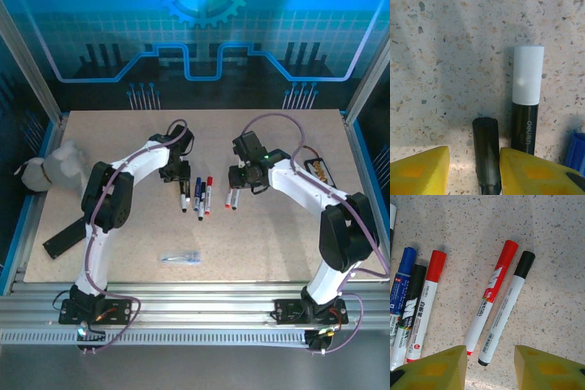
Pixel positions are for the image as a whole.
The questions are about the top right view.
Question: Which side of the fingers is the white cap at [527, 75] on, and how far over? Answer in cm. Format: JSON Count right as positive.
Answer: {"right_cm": 3}

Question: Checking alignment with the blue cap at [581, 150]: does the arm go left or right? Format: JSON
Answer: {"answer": "right"}

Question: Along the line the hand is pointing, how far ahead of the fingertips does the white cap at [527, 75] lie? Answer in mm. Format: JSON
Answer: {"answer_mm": 11}

